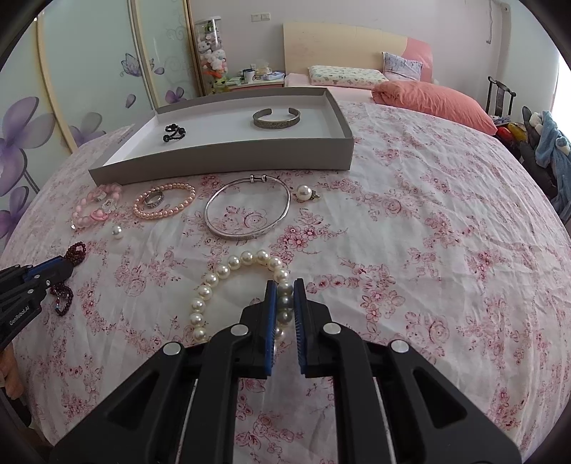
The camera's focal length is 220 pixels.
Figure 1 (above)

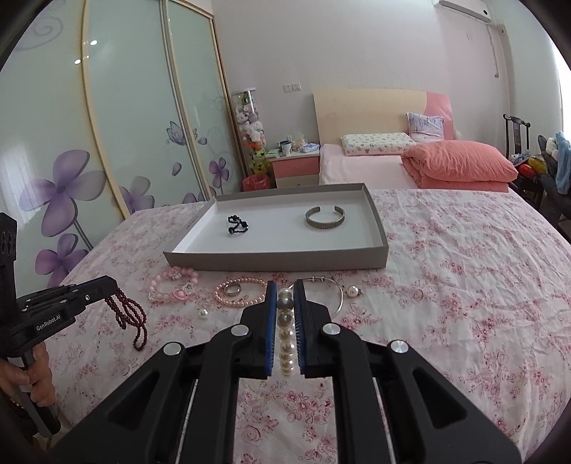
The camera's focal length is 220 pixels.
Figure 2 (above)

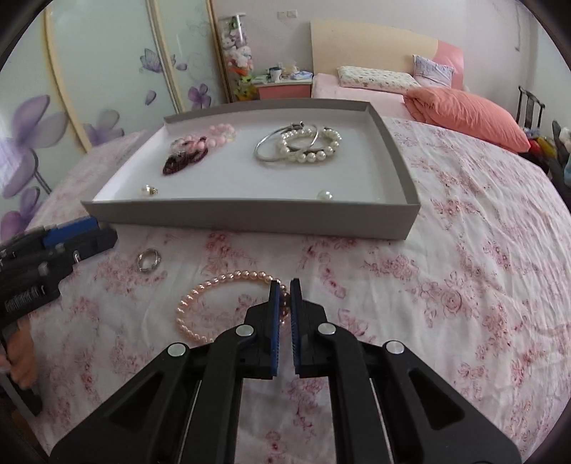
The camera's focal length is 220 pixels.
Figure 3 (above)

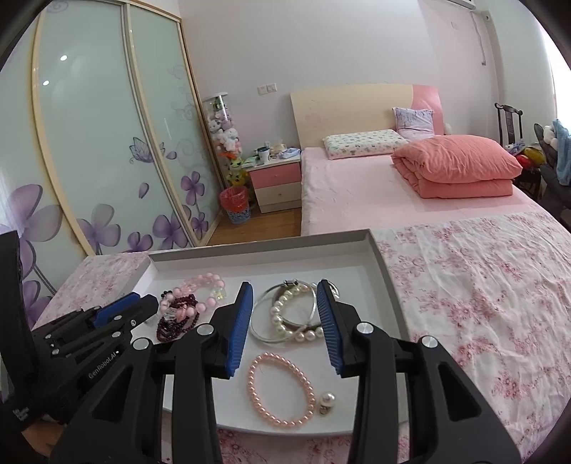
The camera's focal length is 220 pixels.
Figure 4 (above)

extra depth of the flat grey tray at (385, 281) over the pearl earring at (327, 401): 6.5 cm
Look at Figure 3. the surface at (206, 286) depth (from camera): 13.3 cm
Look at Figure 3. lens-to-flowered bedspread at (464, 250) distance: 12.8 cm
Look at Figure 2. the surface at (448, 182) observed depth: 90.1 cm
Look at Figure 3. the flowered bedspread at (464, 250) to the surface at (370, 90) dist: 156.1 cm
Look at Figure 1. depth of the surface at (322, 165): 19.4 cm
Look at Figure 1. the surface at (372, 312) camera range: 11.4 cm
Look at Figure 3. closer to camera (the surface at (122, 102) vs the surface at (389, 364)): The surface at (389, 364)
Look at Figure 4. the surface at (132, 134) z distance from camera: 102.0 cm
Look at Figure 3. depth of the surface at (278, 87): 151.9 cm
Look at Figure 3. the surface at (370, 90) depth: 123.2 cm
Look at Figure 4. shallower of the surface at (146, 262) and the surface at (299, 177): The surface at (146, 262)
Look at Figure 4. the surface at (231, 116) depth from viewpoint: 185.7 cm
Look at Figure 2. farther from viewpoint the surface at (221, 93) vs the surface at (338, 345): The surface at (221, 93)
